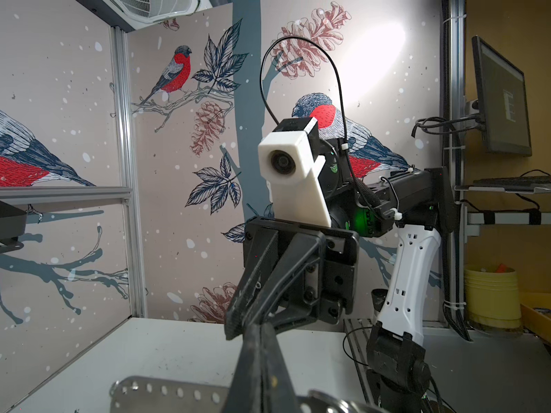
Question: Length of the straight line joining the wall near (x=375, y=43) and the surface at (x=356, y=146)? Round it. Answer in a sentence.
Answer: The distance is about 27 centimeters.

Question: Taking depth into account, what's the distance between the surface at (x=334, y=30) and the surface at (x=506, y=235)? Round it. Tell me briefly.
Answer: roughly 73 centimeters

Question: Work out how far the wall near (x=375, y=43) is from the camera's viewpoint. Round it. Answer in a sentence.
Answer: I'd estimate 67 centimeters.

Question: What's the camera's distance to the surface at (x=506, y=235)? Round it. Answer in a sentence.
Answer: The surface at (x=506, y=235) sits about 71 centimeters away.

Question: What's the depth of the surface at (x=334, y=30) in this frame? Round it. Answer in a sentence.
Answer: It's about 67 centimeters away.

